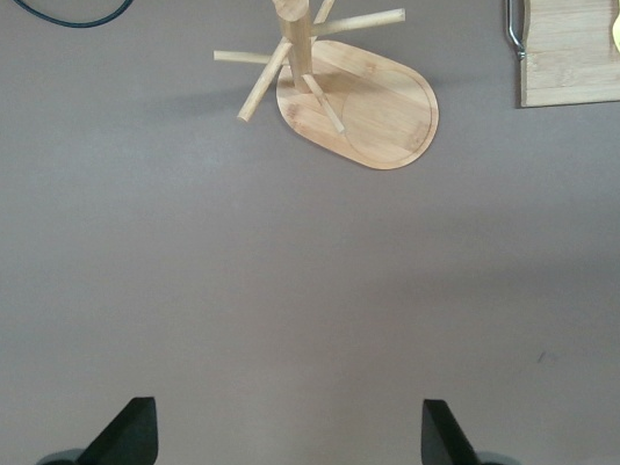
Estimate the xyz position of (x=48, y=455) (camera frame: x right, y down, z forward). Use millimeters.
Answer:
(-407, 346, 682)

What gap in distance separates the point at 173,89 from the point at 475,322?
1.752 ft

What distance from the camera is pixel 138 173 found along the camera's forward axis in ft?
2.062

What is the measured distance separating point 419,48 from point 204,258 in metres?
0.408

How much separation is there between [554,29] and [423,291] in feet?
1.256

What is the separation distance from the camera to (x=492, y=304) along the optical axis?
642 millimetres

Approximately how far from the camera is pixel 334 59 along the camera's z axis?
0.596 meters

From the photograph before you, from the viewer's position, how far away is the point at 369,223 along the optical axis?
631 mm

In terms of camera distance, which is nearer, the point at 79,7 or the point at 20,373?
the point at 79,7

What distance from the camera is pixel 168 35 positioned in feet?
1.989

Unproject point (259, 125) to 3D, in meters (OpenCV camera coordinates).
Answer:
(-0.068, -0.144, 0.618)

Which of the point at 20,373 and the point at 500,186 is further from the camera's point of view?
the point at 20,373

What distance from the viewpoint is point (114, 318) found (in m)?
0.654

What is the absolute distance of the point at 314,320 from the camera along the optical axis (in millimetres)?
649

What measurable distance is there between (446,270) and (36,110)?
23.90 inches

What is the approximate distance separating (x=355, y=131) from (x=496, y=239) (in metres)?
0.249

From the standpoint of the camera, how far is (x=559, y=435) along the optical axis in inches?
26.13

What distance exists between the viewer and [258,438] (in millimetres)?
673

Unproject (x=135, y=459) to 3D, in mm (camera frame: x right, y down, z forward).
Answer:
(-53, 69, 133)

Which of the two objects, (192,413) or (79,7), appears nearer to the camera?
(79,7)

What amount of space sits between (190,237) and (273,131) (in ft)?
0.613
